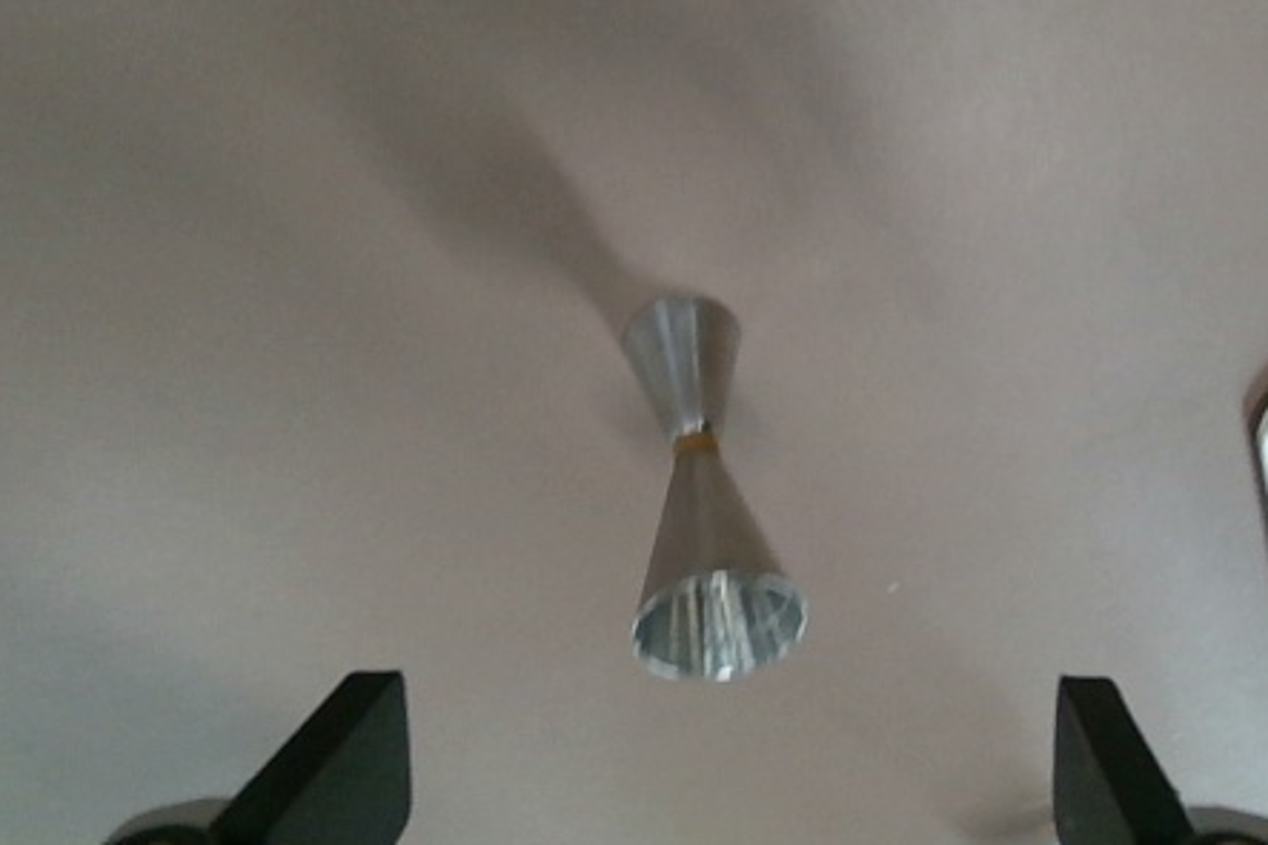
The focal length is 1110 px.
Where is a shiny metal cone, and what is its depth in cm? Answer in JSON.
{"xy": [719, 617], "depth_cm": 30.8}
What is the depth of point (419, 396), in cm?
37.7
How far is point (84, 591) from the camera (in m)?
0.411
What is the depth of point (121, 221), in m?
0.313
